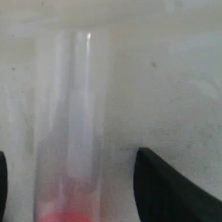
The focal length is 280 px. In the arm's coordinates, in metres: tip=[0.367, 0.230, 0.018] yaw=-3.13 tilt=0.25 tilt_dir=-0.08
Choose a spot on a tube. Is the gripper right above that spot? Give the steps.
Tube: pixel (68, 113)
Going straight down, the gripper lands at: (73, 160)
Gap right in the picture ≈ -0.003 m
Gap up in the picture ≈ 0.022 m
Picture right, in the arm's axes = (cos(yaw), sin(yaw)) = (cos(-3.13), sin(-3.13)) = (-1.000, -0.012)
Picture up, in the arm's axes = (-sin(yaw), cos(yaw)) = (0.012, -1.000)
Move = gap right × picture right + gap up × picture up = -0.003 × (-1.000, -0.012) + 0.022 × (0.012, -1.000) = (0.003, -0.022) m
Target = tip + move = (0.367, 0.230) + (0.003, -0.022) = (0.370, 0.208) m
Length of the move = √(0.003² + (-0.022)²) = 0.022 m
Lined up (within 0.02 m)? 0.022 ≥ 0.02, so no
